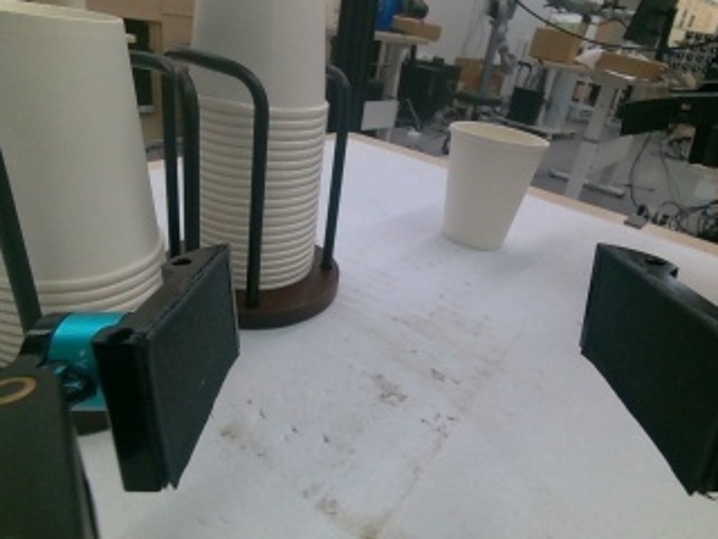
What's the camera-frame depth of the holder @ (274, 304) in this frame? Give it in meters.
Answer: 0.267 m.
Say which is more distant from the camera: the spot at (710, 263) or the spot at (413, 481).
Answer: The spot at (710, 263).
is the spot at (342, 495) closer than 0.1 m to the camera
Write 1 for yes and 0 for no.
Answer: 0
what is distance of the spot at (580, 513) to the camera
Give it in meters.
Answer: 0.187 m.
